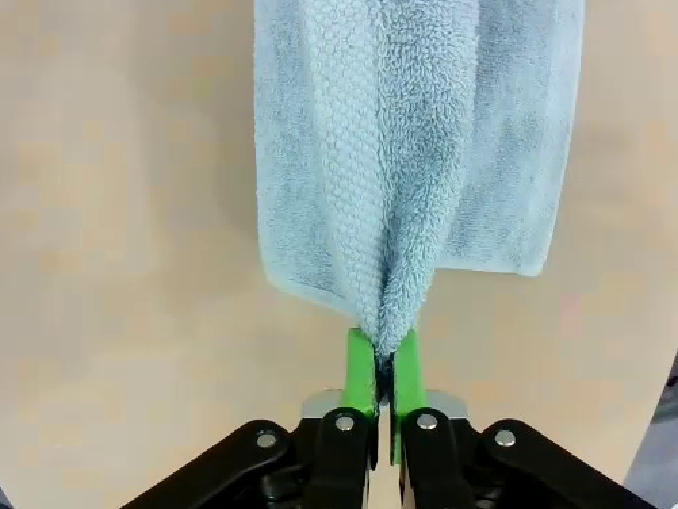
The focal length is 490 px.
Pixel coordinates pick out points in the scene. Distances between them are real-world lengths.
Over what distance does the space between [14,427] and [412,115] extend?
389 millimetres

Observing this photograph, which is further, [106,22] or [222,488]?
[106,22]

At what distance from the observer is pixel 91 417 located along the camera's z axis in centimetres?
31.5

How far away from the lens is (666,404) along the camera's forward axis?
98.2 cm

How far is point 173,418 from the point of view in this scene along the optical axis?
1.037 ft

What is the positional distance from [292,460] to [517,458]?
49 millimetres

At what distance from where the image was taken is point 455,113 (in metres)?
0.126

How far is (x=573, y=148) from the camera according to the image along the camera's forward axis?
255mm

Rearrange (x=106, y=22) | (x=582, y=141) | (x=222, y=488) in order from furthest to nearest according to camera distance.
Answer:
(x=582, y=141)
(x=106, y=22)
(x=222, y=488)

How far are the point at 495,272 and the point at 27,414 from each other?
357 mm

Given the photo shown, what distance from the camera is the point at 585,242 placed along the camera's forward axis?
0.279m

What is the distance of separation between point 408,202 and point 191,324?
19.8 centimetres

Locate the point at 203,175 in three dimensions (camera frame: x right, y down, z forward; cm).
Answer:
(-7.2, -4.2, 25.2)

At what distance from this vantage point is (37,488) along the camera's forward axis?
0.350 meters

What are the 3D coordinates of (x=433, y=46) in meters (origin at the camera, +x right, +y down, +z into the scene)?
(0.025, -0.055, 0.121)

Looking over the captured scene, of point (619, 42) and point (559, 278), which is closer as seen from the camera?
point (619, 42)

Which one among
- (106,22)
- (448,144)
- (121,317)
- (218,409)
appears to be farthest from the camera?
(218,409)

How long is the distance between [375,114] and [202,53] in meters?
0.144

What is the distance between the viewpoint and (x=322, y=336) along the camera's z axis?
0.294 m

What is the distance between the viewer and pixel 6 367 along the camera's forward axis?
0.975ft

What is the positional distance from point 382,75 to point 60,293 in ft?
0.828

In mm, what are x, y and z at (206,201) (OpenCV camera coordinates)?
(-72, -28, 258)

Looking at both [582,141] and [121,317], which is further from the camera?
[121,317]
